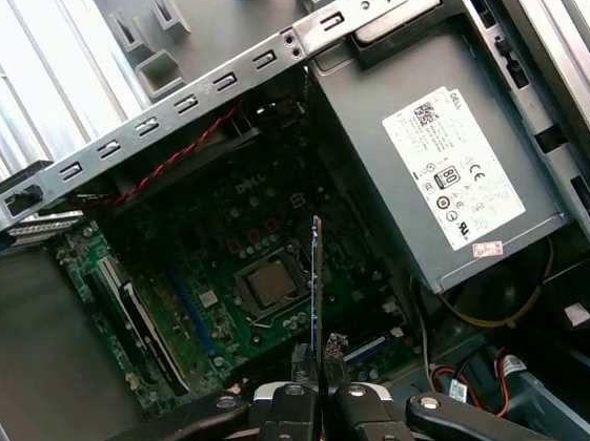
In Hebrew reading order, which of the socket or the grey power supply would be read first?
a. the socket
b. the grey power supply
b. the grey power supply
After a vertical flip of this frame, where would the grey power supply appear: left or right?
a. right
b. left
a. right
